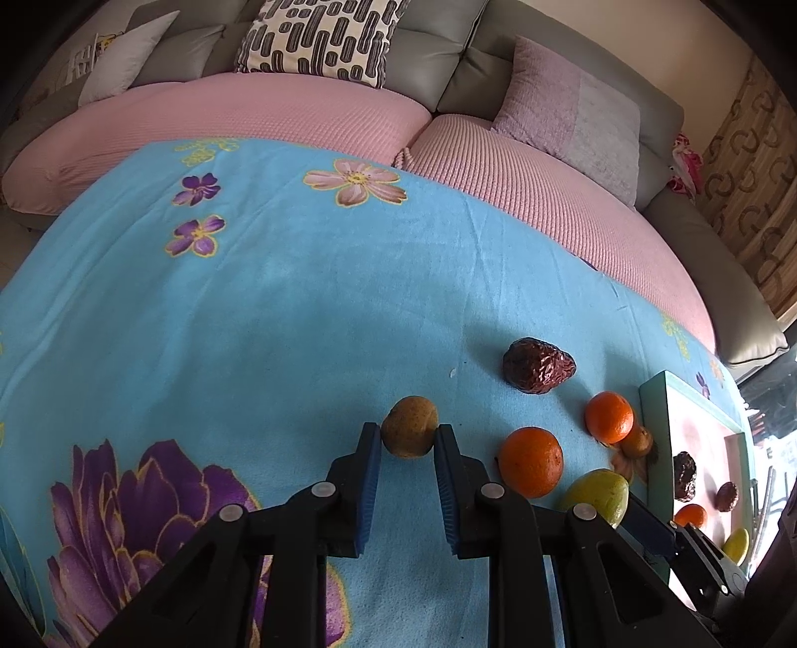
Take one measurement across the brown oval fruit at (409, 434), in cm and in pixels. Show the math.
True size ≈ 2.5 cm
Edge pixels: (409, 396), (409, 457)
Apparent size = 457 − 396 = 61 px
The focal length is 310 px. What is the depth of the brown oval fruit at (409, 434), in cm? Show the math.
Depth = focal length × true size ÷ apparent size = 310 × 2.5 ÷ 61 = 12.7 cm
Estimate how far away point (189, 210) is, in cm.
16.6
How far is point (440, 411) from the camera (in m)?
0.151
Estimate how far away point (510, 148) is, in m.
0.445
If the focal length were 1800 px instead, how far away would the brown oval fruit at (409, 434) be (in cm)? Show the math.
Depth = focal length × true size ÷ apparent size = 1800 × 2.5 ÷ 61 = 73.8 cm
